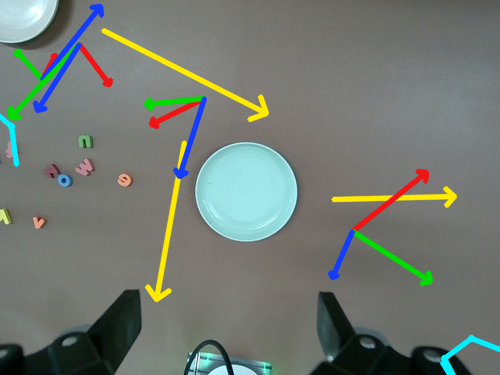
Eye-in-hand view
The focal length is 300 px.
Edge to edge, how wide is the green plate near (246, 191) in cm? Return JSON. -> {"answer_cm": 20.0}
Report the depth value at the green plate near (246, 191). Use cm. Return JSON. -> {"answer_cm": 61.1}
